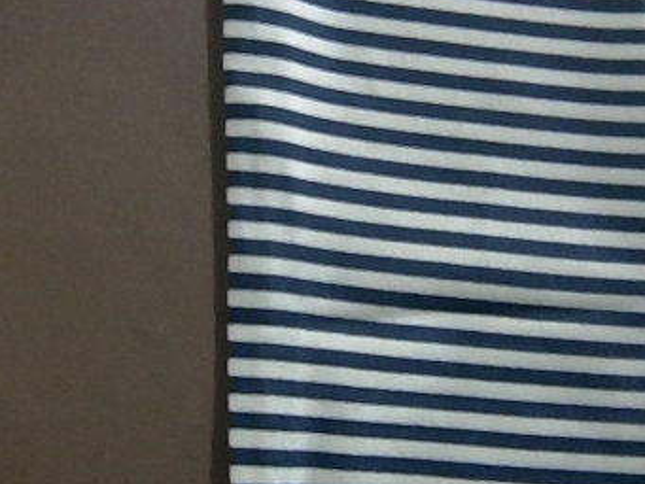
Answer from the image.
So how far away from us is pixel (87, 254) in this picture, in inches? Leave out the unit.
6.3
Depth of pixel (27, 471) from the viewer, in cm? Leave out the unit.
15.6
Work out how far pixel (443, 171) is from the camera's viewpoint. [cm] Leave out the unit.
17.2
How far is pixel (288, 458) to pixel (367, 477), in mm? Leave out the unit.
15
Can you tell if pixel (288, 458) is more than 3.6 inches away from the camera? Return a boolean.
true
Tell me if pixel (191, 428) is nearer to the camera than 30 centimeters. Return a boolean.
true
